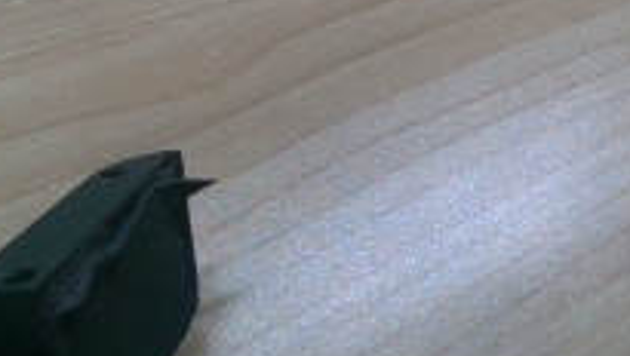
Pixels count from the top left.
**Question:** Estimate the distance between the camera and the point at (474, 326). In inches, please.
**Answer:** About 4.5 in.

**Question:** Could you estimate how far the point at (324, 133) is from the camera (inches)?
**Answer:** About 5.2 in.

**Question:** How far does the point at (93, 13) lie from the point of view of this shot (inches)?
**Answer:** About 5.6 in.

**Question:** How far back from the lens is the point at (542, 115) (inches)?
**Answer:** About 5.4 in.

